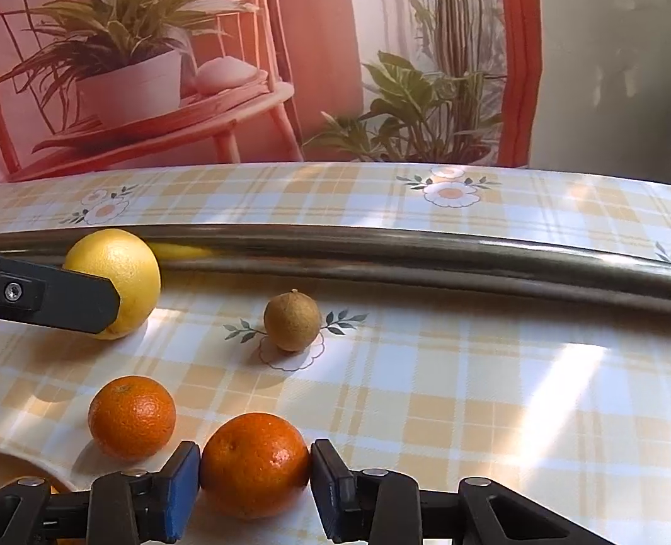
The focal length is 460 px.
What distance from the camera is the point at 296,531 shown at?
15.2 cm

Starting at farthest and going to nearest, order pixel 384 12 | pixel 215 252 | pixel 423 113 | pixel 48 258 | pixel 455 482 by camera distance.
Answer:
1. pixel 423 113
2. pixel 384 12
3. pixel 48 258
4. pixel 215 252
5. pixel 455 482

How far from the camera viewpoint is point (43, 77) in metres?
0.493

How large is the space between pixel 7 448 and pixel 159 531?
16.7 cm

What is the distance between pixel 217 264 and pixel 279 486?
0.518 ft

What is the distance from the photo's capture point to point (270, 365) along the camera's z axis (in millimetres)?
214

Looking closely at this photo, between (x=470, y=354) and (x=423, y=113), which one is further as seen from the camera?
(x=423, y=113)

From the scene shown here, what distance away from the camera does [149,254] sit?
22.9 centimetres

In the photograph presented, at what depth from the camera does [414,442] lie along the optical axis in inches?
6.98

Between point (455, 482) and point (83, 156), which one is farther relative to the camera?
point (83, 156)

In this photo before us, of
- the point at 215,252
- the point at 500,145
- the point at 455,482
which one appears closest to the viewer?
the point at 455,482

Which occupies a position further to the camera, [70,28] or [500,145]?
[500,145]

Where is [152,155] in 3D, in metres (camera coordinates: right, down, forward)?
(-0.252, -0.172, 0.618)

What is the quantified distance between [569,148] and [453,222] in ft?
3.734

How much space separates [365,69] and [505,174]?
16.90 inches

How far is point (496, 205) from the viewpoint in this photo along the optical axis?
305 mm

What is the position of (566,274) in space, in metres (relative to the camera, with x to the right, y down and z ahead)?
(0.115, -0.003, 0.214)

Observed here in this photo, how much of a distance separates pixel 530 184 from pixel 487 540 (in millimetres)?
308

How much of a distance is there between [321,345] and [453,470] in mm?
87

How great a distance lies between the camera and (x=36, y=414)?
199 millimetres

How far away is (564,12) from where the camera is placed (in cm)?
96.7

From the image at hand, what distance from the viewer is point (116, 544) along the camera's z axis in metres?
0.058

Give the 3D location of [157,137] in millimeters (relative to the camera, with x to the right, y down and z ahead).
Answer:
(-239, -195, 606)
